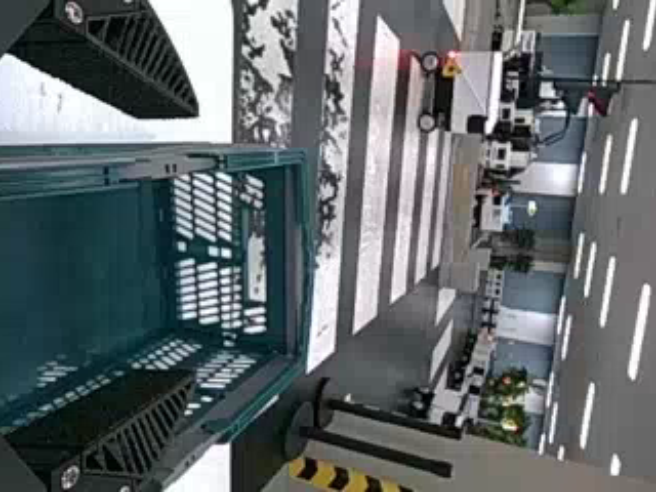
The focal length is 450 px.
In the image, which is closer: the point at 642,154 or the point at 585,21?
the point at 642,154

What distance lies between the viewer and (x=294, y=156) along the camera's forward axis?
1.160 feet

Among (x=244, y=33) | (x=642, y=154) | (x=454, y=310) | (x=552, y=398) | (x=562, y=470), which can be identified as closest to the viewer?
(x=244, y=33)

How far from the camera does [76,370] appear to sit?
38.5cm

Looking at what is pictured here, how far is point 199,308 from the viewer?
1.488 ft

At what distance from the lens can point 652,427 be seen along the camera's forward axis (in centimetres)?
444.0

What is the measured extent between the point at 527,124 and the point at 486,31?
270.3cm

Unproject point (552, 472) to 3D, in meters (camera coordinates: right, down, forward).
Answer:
(1.341, 1.357, 2.543)

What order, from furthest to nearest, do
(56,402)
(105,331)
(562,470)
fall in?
1. (562,470)
2. (105,331)
3. (56,402)

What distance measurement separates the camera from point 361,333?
3.484 m

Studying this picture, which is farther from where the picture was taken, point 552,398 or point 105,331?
point 552,398

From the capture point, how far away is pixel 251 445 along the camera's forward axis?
215.5 centimetres

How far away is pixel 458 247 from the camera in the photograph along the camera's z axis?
22.597ft

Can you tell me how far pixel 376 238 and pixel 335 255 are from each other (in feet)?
2.562

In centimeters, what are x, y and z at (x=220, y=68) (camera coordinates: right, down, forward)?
(-12.2, -20.3, 51.6)

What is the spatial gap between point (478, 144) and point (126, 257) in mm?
7841

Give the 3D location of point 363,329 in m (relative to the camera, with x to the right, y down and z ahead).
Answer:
(0.289, 0.656, 3.505)

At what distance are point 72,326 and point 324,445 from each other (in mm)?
2526

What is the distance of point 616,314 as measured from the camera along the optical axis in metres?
6.584

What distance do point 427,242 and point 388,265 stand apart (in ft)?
5.278

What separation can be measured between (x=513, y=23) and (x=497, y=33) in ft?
3.859

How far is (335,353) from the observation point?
3.012 meters
